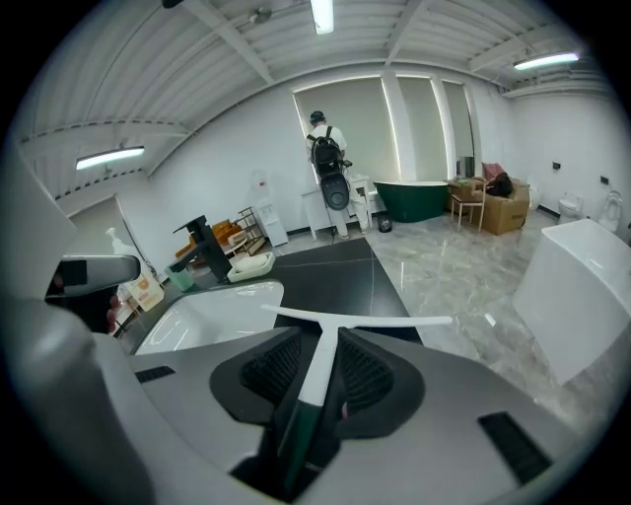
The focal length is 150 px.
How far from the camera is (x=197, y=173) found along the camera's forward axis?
2.68 meters

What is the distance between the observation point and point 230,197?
117.48 inches

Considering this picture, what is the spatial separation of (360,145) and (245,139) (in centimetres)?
227.4

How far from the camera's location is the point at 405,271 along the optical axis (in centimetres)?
143.2

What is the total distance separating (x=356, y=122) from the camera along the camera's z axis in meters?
2.24

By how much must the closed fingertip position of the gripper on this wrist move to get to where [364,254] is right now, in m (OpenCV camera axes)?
(0.106, -0.056, 0.224)

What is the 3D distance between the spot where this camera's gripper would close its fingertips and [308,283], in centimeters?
19.3

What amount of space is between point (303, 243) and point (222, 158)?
260.0 cm

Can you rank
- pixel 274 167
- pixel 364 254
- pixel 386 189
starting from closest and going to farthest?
1. pixel 364 254
2. pixel 386 189
3. pixel 274 167

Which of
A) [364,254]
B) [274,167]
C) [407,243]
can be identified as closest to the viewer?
[364,254]

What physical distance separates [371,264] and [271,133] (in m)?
3.30

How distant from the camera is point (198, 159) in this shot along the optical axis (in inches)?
99.16

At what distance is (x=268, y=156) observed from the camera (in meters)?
2.56

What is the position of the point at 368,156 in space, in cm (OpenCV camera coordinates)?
(93.2, -196.0, 254.8)

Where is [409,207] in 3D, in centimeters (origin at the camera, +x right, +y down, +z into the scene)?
(147.7, -80.8, 221.2)

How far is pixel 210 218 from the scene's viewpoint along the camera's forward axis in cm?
322.8

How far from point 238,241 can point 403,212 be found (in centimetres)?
273.9

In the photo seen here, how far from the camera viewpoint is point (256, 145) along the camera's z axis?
2.44m

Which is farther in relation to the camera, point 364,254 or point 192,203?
point 192,203

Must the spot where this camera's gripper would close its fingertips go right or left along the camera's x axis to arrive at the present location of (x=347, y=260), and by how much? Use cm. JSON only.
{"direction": "right", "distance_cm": 6.7}

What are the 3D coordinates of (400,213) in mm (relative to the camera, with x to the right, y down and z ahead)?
(1383, -738, 2359)

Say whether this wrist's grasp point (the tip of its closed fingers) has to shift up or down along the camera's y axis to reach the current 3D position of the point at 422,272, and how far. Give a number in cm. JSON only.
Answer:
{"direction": "down", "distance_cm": 11.4}

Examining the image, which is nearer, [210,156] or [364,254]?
[364,254]

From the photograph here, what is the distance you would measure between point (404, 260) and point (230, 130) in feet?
12.84

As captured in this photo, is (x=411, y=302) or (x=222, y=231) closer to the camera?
(x=411, y=302)

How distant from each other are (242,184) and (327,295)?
11.458 ft

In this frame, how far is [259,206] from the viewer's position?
2.62 metres
